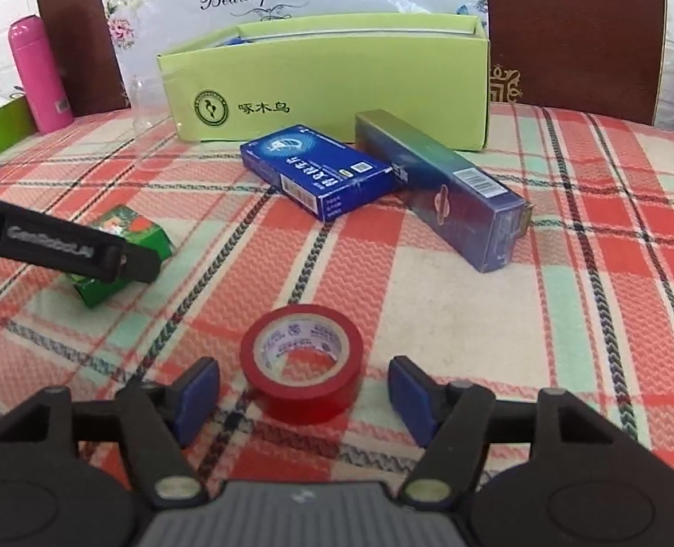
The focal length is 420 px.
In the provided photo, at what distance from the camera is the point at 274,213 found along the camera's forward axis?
10.22 inches

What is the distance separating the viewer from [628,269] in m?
0.199

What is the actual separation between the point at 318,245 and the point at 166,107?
0.776 ft

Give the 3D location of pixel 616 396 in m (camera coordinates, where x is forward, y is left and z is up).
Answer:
(0.144, -0.117, -0.051)

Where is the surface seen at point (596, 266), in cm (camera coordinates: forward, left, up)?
(20.4, -14.4, 0.3)

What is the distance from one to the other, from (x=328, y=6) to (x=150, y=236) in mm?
334

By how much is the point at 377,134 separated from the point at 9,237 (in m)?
0.221

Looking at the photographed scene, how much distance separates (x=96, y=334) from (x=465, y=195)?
197mm

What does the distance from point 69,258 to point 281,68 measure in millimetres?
234

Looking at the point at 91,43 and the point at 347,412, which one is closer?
the point at 347,412

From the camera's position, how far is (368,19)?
39.0cm

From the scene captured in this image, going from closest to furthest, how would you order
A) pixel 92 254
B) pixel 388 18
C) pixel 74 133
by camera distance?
pixel 92 254 → pixel 388 18 → pixel 74 133

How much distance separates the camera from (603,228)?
230 millimetres

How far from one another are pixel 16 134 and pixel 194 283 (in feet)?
1.838

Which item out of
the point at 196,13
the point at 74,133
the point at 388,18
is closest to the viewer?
the point at 388,18

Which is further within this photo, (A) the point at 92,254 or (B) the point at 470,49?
(B) the point at 470,49

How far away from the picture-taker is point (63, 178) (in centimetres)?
34.9

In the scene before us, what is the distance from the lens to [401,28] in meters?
0.387

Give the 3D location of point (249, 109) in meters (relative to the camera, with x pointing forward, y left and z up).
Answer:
(0.332, 0.072, 0.137)

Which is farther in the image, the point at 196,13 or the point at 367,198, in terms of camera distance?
the point at 196,13

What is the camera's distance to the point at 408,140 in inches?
9.70

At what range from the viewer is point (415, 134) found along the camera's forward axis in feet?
0.831

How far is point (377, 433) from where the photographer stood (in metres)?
0.145
